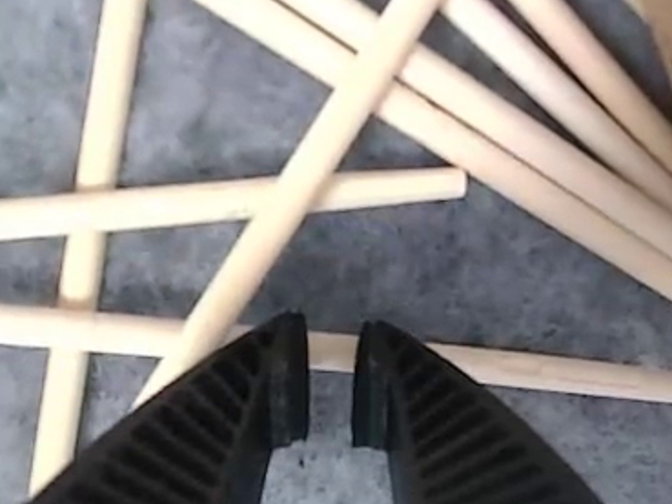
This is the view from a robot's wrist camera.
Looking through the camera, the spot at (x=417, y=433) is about 0.102 m away.
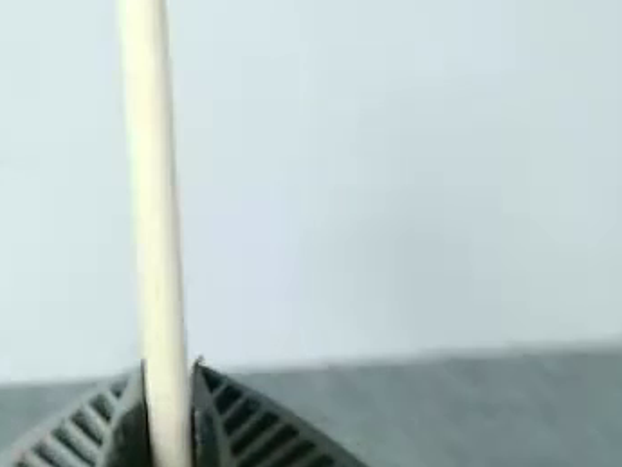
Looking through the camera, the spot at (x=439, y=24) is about 0.409 m away.
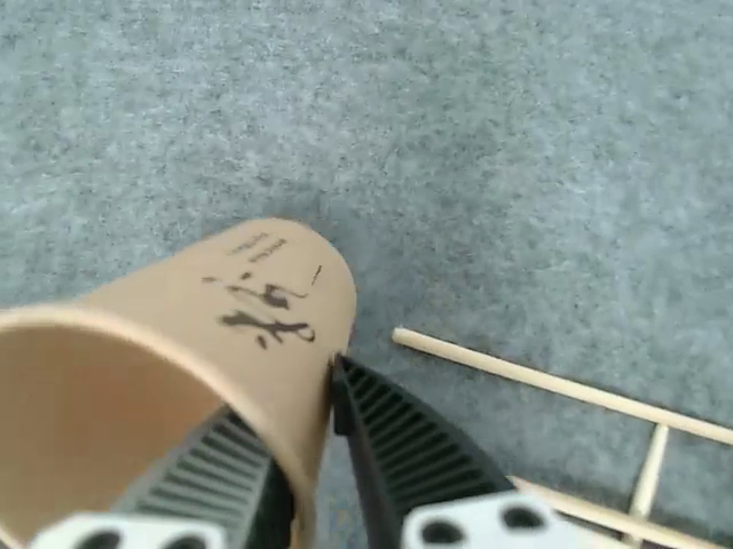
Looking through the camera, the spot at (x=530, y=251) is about 0.190 m away.
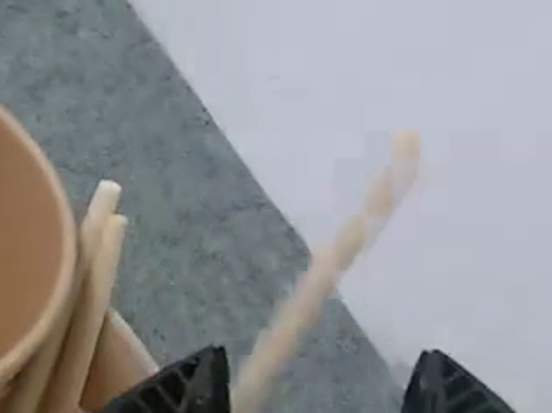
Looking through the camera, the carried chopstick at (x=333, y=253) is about 0.438 m away.
